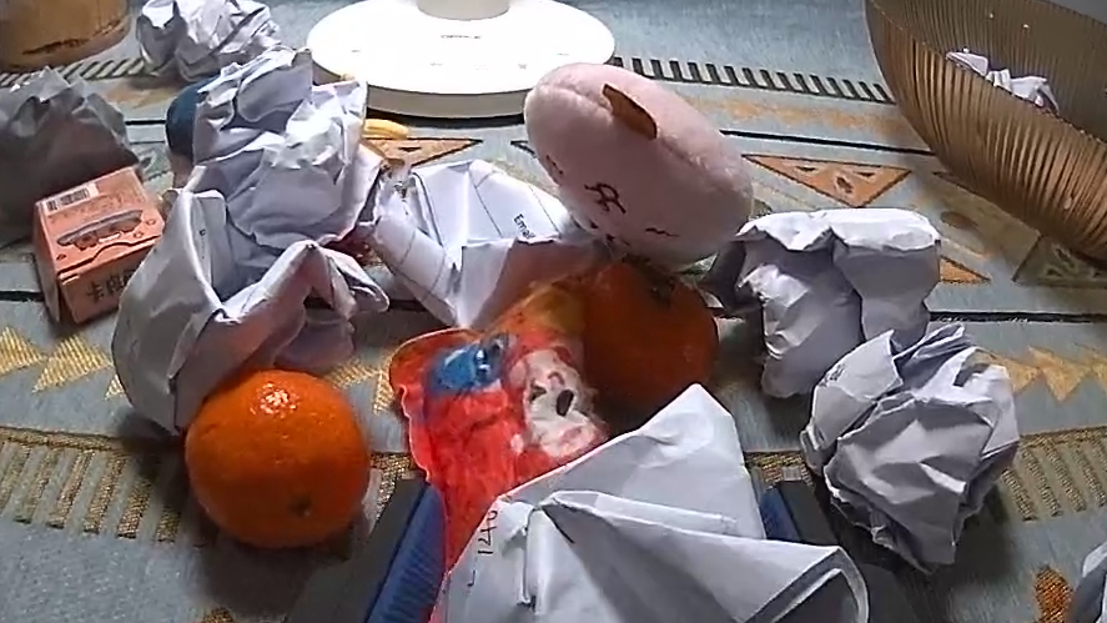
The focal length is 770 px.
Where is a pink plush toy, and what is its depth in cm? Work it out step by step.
Location: (625, 151)
Endpoints: (538, 85), (729, 238)
Size in pixels = sqrt((729 - 538)^2 + (238 - 85)^2) = 245 px
Actual size: about 5.2 cm
Depth = focal length * actual size / size in pixels = 770 * 5.2 / 245 = 16.3 cm
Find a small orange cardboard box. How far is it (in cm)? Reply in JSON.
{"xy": [91, 236], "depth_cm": 20.4}
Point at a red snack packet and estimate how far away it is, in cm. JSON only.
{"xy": [501, 405], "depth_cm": 16.3}
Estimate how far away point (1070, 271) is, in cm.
28.8
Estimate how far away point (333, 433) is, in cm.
14.6
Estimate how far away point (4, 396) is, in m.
0.174
